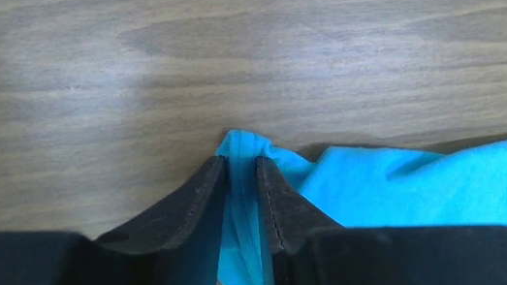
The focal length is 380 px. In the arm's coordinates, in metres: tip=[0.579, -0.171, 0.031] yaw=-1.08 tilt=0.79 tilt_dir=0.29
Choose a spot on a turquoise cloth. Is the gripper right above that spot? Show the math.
Turquoise cloth: pixel (506, 182)
Spot straight below the gripper: (240, 164)
Offset right in the picture ≈ 0.123 m
Offset up in the picture ≈ -0.015 m
Picture right, in the arm's axes = (cos(yaw), sin(yaw)) = (cos(-1.08), sin(-1.08)) = (0.471, -0.882)
Picture up, in the arm's axes = (-sin(yaw), cos(yaw)) = (0.882, 0.471)
Move = offset right × picture right + offset up × picture up = 0.123 × (0.471, -0.882) + (-0.015) × (0.882, 0.471) = (0.045, -0.116) m
New position = tip + move = (0.579, -0.171) + (0.045, -0.116) = (0.624, -0.287) m
Length of the move = √(0.045² + (-0.116)²) = 0.124 m
Lined up (within 0.02 m)? 0.124 ≥ 0.02, so no
